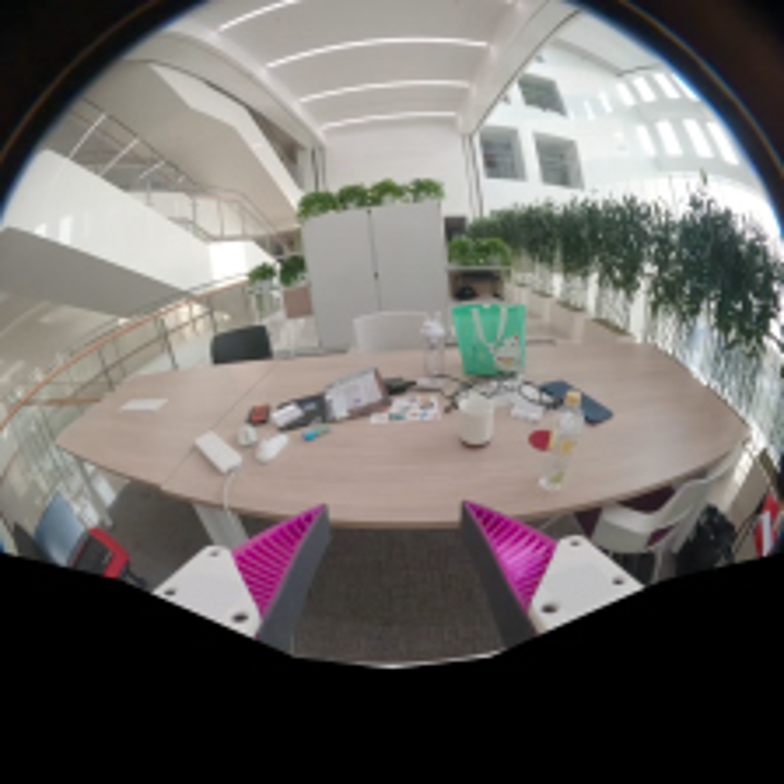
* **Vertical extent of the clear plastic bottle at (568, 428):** 22.0 centimeters
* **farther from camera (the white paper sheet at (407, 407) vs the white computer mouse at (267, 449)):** The white paper sheet
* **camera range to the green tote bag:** 103.5 centimeters
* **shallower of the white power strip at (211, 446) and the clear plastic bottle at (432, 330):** The white power strip
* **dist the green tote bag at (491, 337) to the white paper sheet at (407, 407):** 39.3 centimeters
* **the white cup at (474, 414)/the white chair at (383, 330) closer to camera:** The white cup
